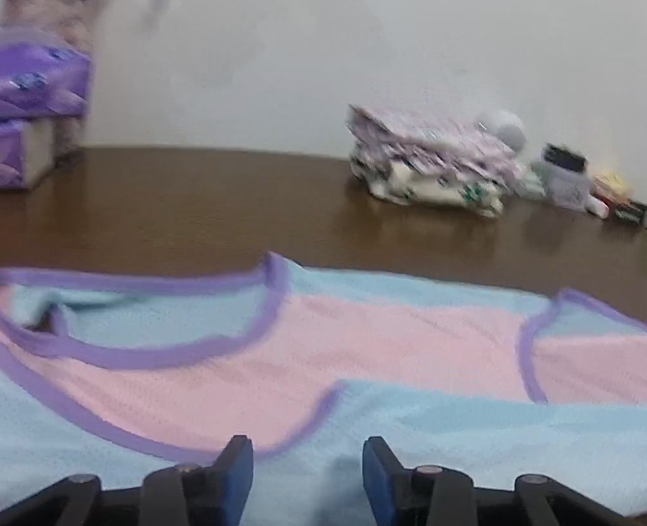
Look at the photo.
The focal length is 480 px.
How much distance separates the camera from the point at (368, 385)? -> 0.210 meters
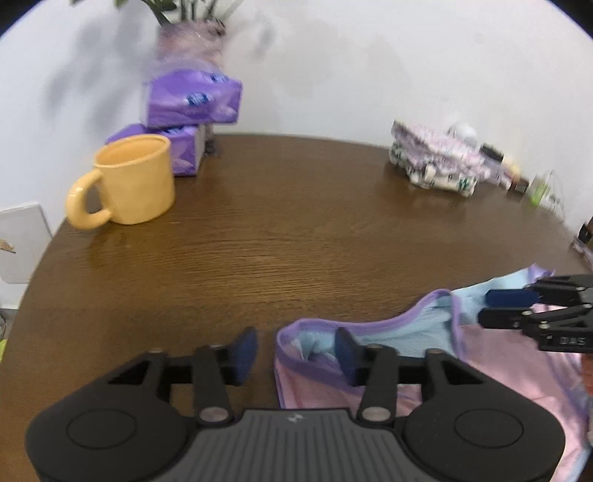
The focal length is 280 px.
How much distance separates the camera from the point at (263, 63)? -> 0.456 meters
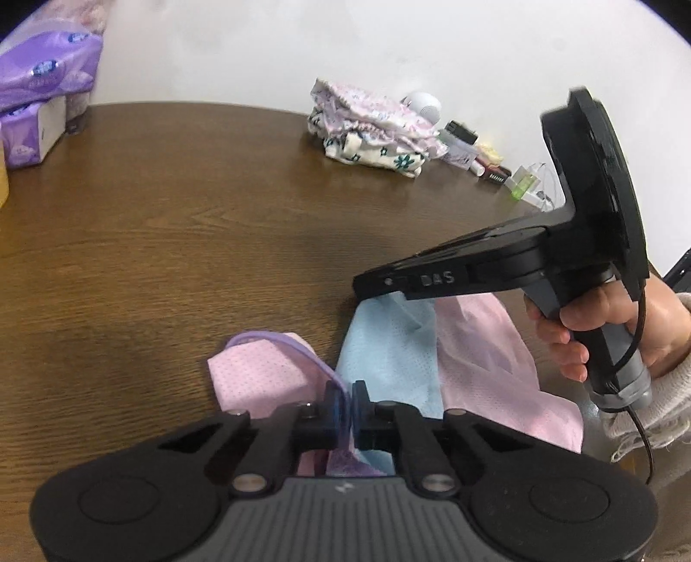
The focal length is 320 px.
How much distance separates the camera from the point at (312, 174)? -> 0.369 meters
